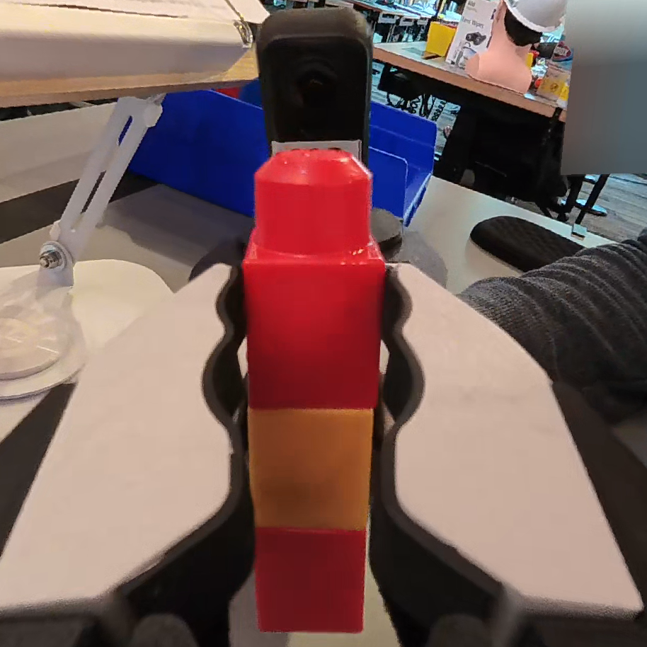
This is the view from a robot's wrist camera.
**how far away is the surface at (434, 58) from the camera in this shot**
210.3 cm

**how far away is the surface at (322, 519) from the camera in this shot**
14.3 cm

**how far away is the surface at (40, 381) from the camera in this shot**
28.4 cm

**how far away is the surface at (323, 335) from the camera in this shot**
12.7 cm

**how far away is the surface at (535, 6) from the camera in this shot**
159.5 cm

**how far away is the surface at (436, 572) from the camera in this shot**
6.7 cm

